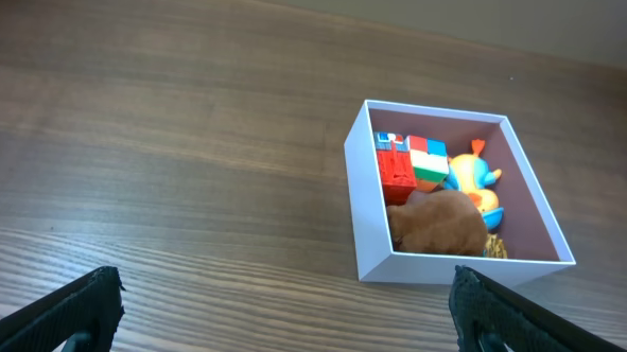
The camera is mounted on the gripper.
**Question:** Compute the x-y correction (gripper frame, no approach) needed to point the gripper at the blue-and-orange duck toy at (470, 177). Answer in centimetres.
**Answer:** Right by 23.0 cm, then down by 13.5 cm.

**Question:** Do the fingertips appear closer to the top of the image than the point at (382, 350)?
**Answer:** Yes.

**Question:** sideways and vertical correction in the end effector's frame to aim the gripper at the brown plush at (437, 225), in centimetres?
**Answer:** Right by 15.3 cm, then down by 14.1 cm.

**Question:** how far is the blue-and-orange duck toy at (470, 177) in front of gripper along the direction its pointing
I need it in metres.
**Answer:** Around 0.309 m.

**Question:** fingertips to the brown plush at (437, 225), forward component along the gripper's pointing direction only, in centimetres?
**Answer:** Around 21.8 cm.

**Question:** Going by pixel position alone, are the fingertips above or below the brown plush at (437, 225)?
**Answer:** Below.

